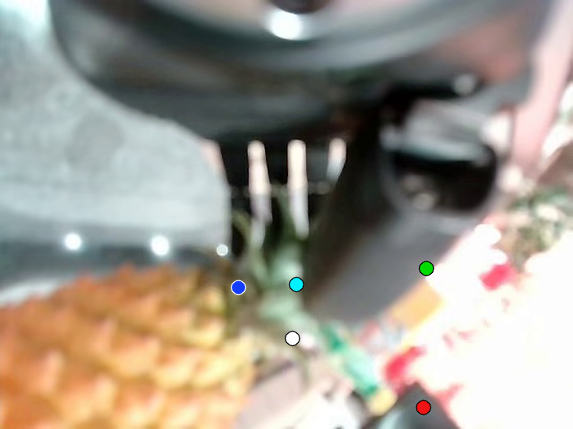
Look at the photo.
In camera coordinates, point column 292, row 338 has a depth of 12.7 centimeters.
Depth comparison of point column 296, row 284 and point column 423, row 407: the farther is point column 423, row 407.
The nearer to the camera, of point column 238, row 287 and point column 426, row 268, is point column 426, row 268.
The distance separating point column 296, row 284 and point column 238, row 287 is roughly 3.3 centimeters.
